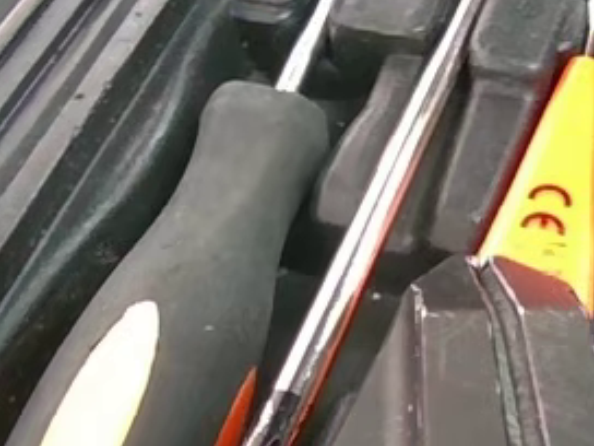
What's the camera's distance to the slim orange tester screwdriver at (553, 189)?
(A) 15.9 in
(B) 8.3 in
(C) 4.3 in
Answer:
(C)
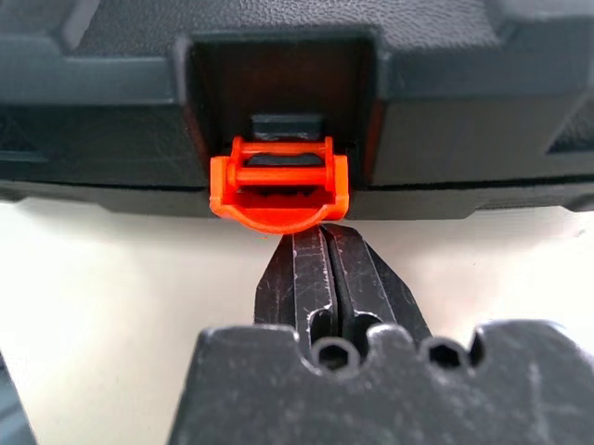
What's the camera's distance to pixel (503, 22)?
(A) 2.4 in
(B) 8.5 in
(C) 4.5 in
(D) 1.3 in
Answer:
(A)
